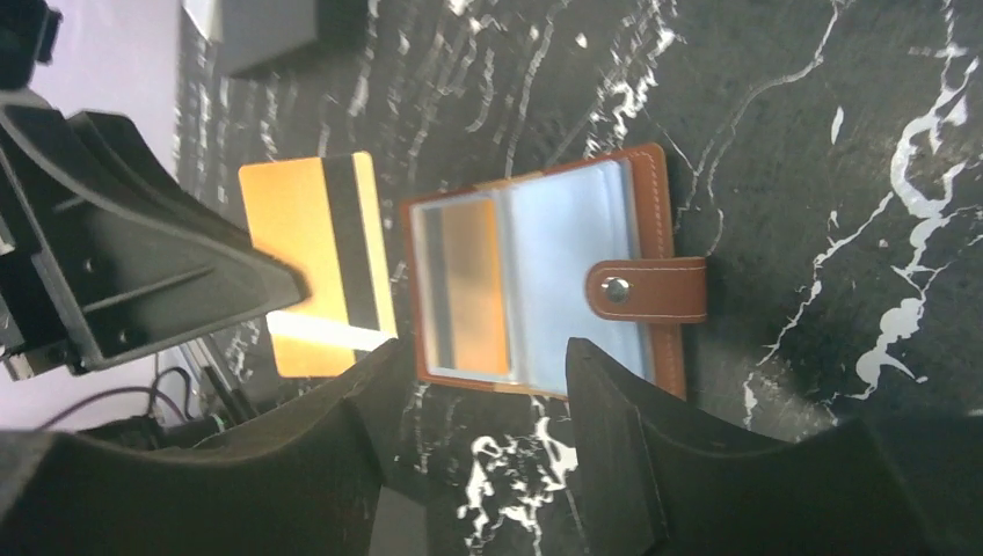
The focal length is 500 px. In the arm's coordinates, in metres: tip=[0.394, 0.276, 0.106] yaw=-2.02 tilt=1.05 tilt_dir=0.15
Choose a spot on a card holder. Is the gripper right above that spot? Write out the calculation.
Card holder: at (544, 265)
Where the gripper would land: (596, 317)
Offset right in the picture ≈ -0.027 m
Offset up in the picture ≈ 0.019 m
Picture right, in the arm's axes = (cos(yaw), sin(yaw)) = (cos(-2.02), sin(-2.02)) = (-0.434, -0.901)
Picture up, in the arm's axes = (-sin(yaw), cos(yaw)) = (0.901, -0.434)
Move = offset right × picture right + offset up × picture up = -0.027 × (-0.434, -0.901) + 0.019 × (0.901, -0.434) = (0.029, 0.016) m
Target = tip + move = (0.394, 0.276) + (0.029, 0.016) = (0.423, 0.292) m
Length of the move = √(0.029² + 0.016²) = 0.033 m
Lined up (within 0.02 m)? 0.033 ≥ 0.02, so no
